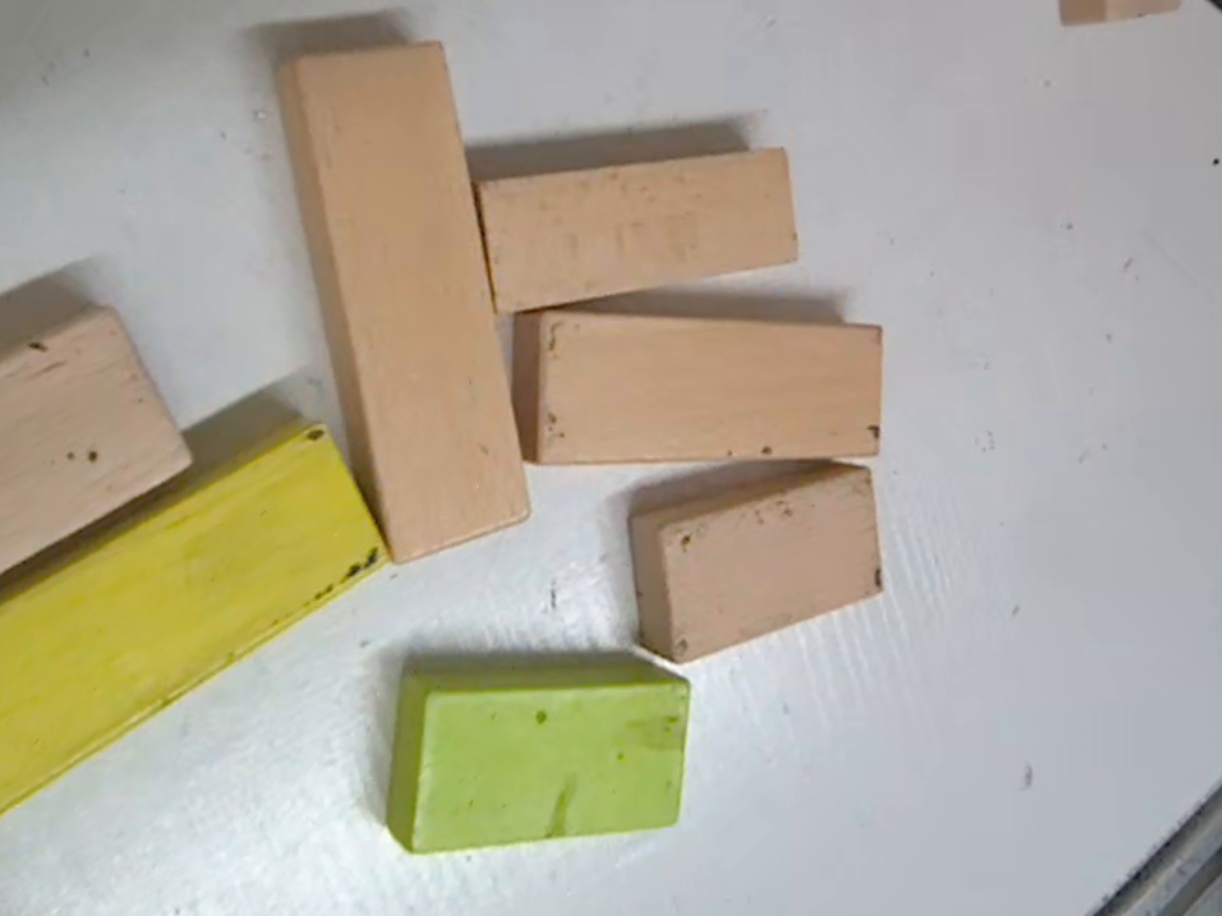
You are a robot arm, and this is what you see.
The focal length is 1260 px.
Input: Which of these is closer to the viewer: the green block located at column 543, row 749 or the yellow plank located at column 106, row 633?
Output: The yellow plank
